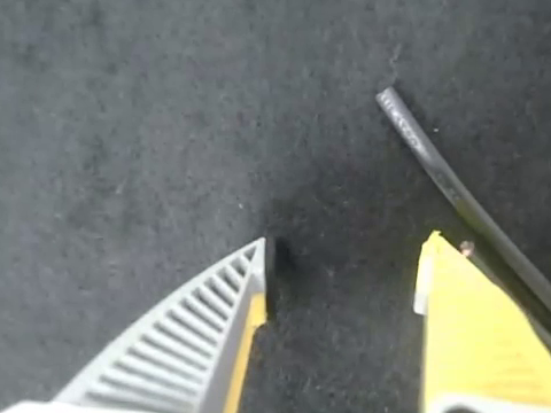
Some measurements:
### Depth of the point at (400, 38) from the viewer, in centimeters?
10.9 centimeters.

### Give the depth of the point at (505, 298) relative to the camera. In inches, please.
3.9 inches.

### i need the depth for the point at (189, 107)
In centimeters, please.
11.9 centimeters.

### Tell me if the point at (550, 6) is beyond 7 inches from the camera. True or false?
False.

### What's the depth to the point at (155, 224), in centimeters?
12.9 centimeters.

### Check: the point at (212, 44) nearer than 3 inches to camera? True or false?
False.

